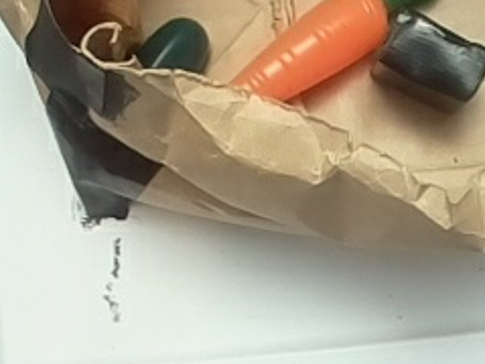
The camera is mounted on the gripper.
how long the black box is?
about 1.6 in
How wide must the gripper open to fit around the black box?
about 1.0 in
What is the true 3D distance from the carrot seen at (319,41) to the black box seen at (433,55)?
about 2.0 in
I want to know how far the black box is from the camera.
about 10.0 in
